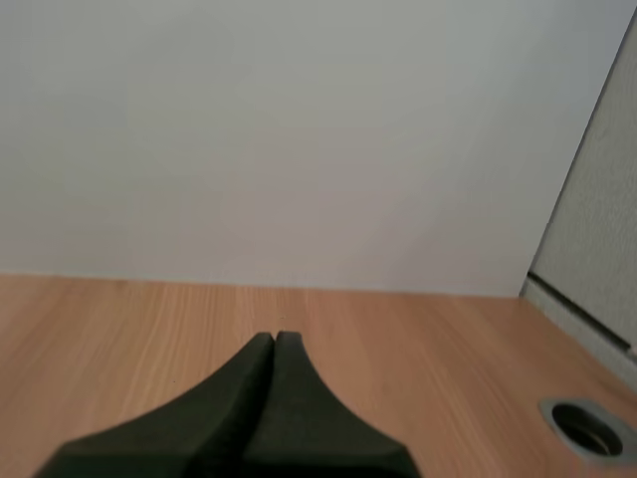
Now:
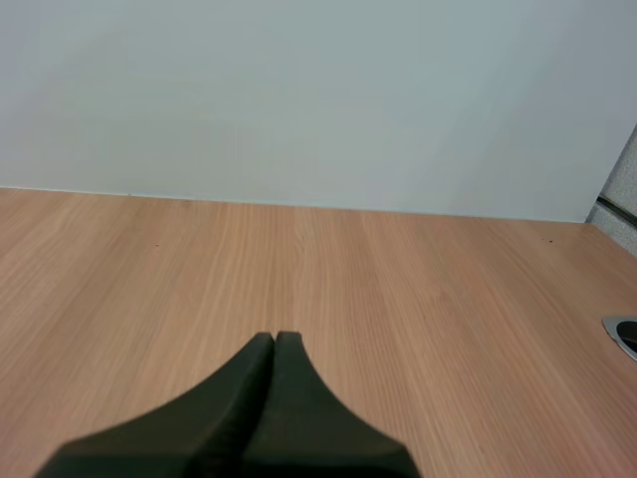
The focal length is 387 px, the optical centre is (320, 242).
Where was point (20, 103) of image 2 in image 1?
out of view
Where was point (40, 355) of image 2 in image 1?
out of view
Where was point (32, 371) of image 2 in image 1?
out of view
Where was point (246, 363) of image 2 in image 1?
on the gripper
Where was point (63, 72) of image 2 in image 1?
out of view
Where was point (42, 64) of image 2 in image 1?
out of view
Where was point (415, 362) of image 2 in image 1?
out of view
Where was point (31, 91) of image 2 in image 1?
out of view
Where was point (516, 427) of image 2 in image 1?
out of view
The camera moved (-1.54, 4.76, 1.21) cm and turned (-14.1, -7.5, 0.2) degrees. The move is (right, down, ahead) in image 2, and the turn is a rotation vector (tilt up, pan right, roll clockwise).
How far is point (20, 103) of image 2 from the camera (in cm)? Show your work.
Match in image 1: out of view, so can't triangulate
Depth ~ 40.4 cm
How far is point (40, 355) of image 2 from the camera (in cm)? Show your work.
Match in image 1: out of view, so can't triangulate
Depth ~ 26.7 cm
